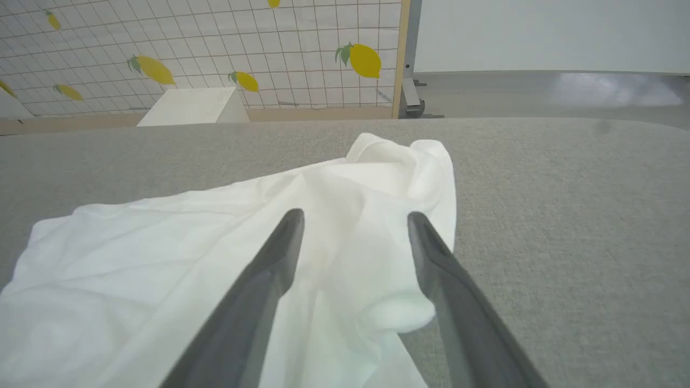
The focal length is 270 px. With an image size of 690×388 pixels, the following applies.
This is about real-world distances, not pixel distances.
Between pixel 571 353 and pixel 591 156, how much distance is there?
18.8 cm

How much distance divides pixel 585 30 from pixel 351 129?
0.928 meters

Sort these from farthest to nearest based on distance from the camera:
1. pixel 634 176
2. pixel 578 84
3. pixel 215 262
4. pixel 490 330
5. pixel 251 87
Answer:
pixel 578 84 → pixel 251 87 → pixel 634 176 → pixel 215 262 → pixel 490 330

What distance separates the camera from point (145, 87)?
2.572ft

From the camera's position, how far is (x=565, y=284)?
165mm

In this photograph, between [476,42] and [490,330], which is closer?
[490,330]

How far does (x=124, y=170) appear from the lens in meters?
0.253

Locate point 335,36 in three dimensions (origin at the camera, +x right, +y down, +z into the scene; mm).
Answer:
(-27, -385, 656)

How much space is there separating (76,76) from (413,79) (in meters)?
1.047

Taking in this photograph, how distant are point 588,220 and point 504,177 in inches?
2.57

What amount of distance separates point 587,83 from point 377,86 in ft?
2.474

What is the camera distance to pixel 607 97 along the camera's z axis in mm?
867

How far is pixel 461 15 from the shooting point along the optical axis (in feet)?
2.405

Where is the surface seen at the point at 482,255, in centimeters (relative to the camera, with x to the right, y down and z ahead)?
(9.2, 4.3, 18.0)

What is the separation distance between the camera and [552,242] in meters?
0.184

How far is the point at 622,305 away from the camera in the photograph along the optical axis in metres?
0.156

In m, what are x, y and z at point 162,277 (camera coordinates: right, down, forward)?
(-0.122, 0.057, 0.174)

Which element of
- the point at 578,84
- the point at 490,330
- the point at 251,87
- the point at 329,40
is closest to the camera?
the point at 490,330

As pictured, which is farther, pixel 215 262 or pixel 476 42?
pixel 476 42

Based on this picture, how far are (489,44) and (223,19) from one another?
74.9 centimetres

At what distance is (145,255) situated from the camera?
184 millimetres

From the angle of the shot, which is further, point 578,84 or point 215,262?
point 578,84

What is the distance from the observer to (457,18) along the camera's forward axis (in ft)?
2.420
